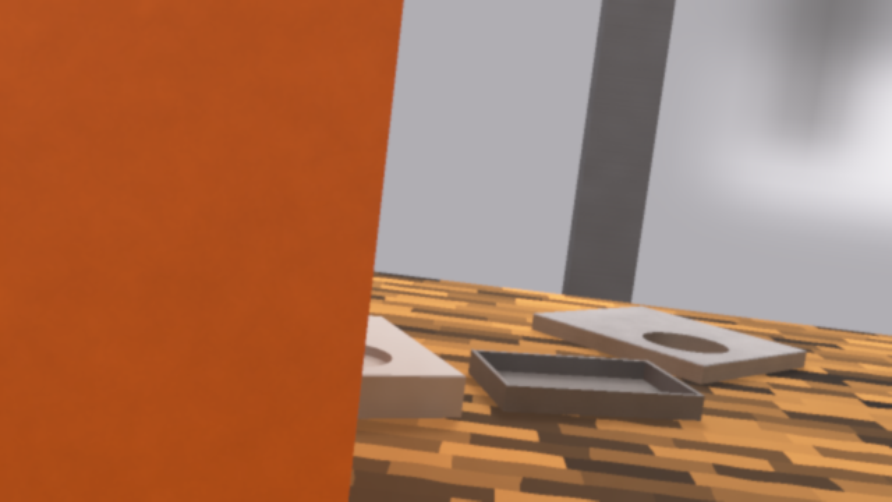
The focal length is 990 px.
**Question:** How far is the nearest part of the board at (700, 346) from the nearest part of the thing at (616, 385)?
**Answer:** 1.0 inches

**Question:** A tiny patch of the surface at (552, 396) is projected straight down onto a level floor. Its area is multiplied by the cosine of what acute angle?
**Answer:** 90°

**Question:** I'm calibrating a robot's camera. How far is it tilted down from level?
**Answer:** 8°

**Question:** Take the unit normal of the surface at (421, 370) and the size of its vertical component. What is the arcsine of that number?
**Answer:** 88°

